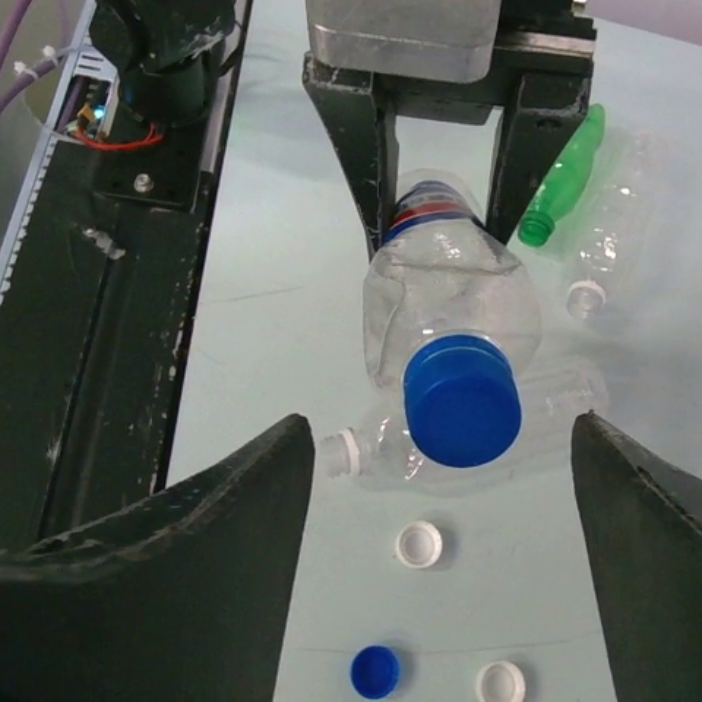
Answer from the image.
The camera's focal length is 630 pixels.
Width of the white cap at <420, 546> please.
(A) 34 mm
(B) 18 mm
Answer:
(A)
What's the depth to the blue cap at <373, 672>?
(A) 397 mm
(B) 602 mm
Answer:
(A)
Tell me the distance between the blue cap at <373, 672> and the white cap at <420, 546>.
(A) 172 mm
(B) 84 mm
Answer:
(B)
